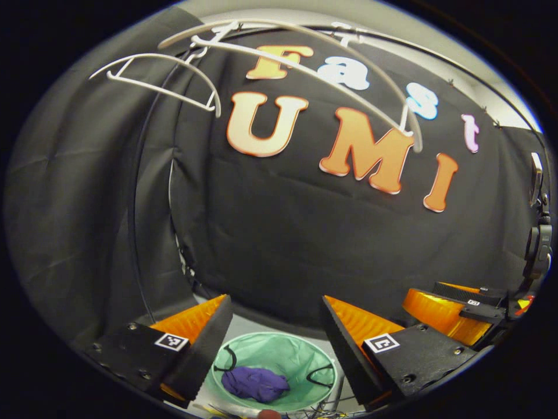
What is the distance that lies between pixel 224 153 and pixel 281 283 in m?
0.697

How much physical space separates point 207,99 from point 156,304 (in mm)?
1227

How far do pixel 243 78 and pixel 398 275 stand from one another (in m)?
1.255

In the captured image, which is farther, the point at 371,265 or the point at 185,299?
the point at 185,299

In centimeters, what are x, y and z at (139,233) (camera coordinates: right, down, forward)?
(-62.0, 11.9, 64.7)

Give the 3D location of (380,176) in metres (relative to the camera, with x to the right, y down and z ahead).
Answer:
(0.389, -0.145, 0.629)

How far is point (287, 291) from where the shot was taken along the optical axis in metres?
0.793

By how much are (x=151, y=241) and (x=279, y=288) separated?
657 millimetres

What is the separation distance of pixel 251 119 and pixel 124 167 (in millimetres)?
573

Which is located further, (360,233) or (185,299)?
(185,299)

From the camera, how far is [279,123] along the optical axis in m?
0.670

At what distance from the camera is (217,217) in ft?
2.593

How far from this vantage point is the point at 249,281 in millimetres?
825

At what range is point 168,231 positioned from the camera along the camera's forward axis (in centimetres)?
79.1

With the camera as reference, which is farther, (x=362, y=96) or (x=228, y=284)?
(x=228, y=284)

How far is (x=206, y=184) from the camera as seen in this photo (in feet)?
2.565

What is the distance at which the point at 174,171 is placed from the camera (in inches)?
30.43

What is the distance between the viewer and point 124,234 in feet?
1.898

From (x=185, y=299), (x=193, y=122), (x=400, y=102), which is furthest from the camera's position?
(x=185, y=299)

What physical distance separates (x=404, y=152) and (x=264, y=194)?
60.7 centimetres

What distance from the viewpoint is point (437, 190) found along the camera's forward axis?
0.585 m

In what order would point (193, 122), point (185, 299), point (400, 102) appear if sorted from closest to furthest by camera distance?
point (400, 102) < point (193, 122) < point (185, 299)

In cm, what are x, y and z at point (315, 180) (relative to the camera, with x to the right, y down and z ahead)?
(13.6, -12.2, 67.7)
